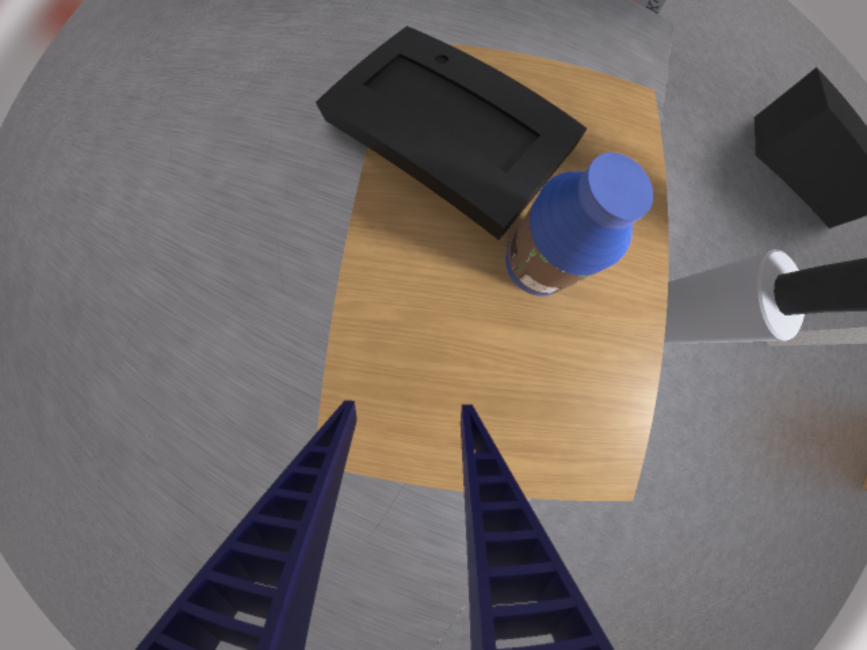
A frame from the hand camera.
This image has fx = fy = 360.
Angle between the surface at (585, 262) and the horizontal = 65 deg
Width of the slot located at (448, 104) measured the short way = 2 in
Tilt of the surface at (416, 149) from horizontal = 0 deg
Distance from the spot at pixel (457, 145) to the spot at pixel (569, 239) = 5 in
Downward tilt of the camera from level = 86 deg
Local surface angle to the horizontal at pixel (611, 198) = 0 deg
